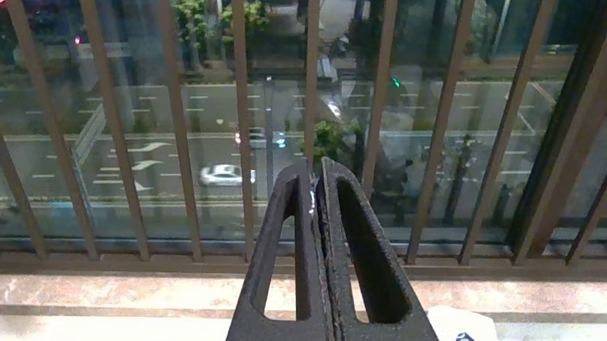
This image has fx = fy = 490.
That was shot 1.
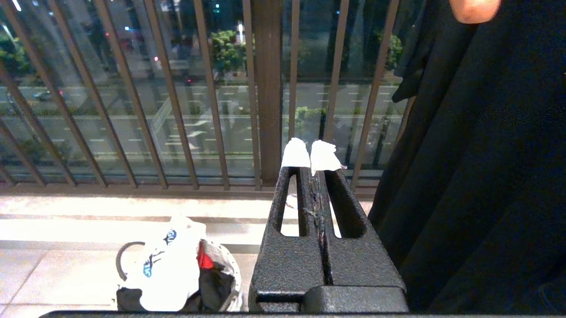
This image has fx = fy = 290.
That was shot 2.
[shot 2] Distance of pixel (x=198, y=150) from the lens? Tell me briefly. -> 110.3 cm from the camera.
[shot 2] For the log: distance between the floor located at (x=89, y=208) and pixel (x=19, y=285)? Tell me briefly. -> About 46.3 cm apart.
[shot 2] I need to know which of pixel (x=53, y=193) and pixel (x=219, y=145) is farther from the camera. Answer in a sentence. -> The farther one is pixel (x=53, y=193).
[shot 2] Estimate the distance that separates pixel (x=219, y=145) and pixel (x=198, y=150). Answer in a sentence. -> That's roughly 11.2 cm.
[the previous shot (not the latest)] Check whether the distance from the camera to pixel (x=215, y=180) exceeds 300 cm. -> No
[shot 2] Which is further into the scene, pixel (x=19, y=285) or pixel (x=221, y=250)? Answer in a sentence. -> It would be pixel (x=19, y=285).
